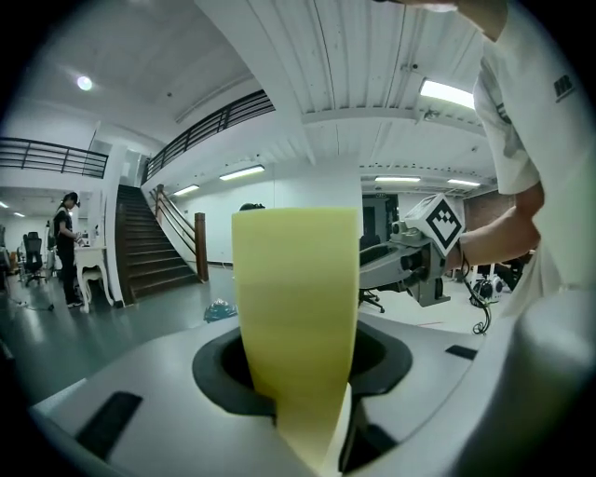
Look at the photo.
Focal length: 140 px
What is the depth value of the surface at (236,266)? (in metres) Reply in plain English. The camera is 0.07 m from the surface at (236,266).
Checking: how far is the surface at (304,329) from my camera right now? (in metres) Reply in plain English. That's 0.07 m.
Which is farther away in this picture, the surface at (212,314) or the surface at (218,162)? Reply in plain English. The surface at (218,162) is the more distant one.
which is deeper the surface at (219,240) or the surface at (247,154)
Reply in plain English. The surface at (219,240), by depth.
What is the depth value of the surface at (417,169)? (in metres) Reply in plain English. Close to 2.90 m.
